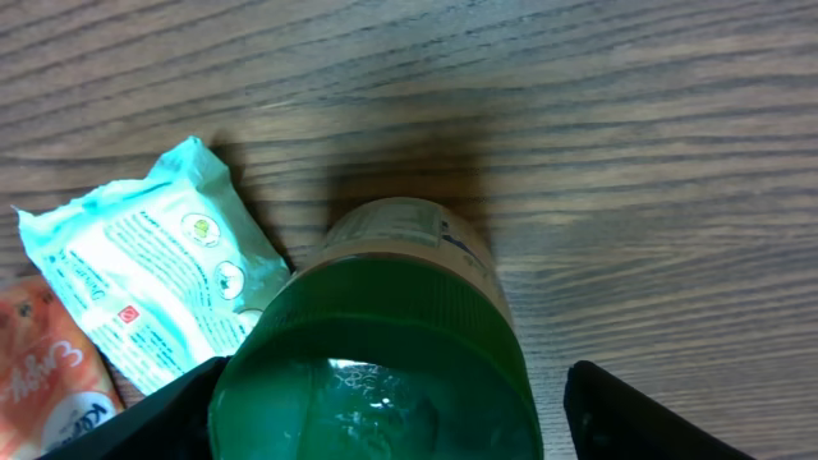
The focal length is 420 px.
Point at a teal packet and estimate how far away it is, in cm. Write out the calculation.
Location: (160, 263)
Endpoints: (71, 314), (245, 208)
Size in pixels = √((245 - 71)² + (314 - 208)²) = 204 px
Real size ≈ 6.9 cm
Distance from the camera = focal length × real size / size in pixels = 420 × 6.9 / 204 = 14.2 cm
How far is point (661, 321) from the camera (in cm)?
15.5
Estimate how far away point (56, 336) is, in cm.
16.4
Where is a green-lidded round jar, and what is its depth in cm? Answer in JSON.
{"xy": [376, 375], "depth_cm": 6.5}
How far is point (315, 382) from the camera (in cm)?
6.6
